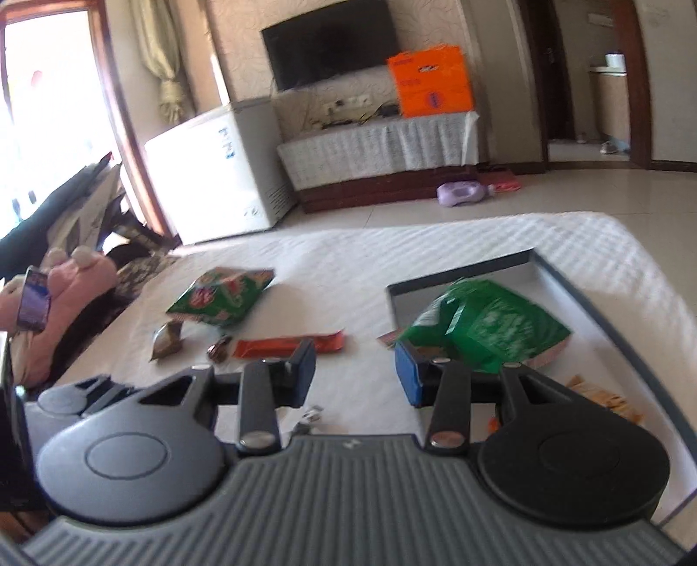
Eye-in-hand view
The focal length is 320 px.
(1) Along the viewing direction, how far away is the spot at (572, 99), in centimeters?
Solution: 244.2 centimeters, roughly.
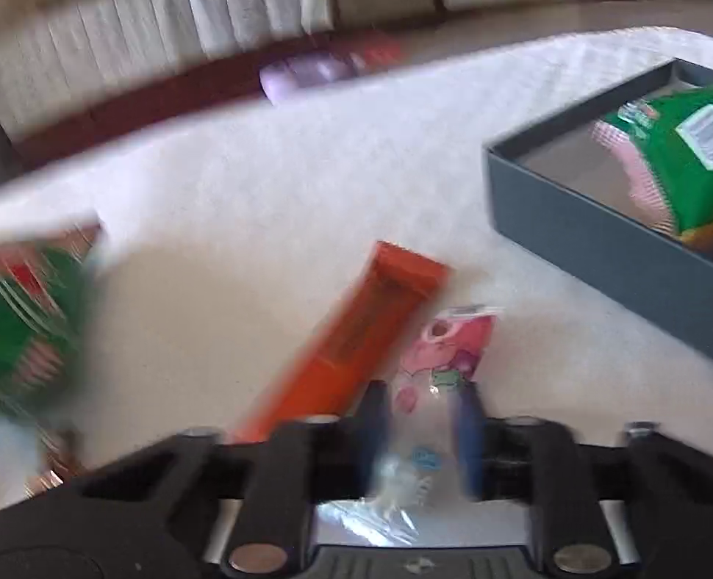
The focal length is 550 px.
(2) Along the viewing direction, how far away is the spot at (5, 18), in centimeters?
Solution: 160.2 centimeters, roughly.
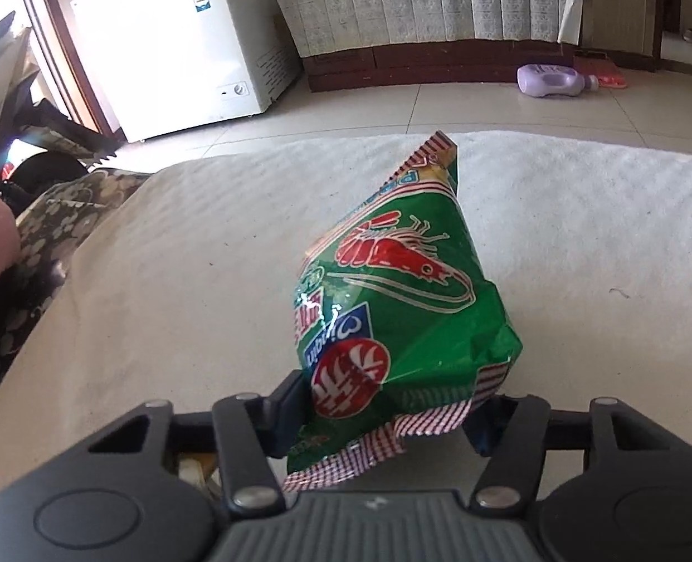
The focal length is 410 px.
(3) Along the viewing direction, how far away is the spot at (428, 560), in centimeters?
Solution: 4.3 centimeters, roughly.
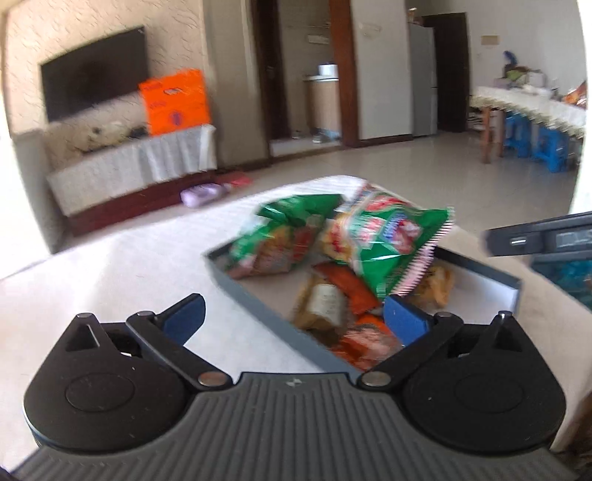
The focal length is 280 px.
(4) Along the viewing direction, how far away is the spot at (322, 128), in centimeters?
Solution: 336.5 centimeters, roughly.
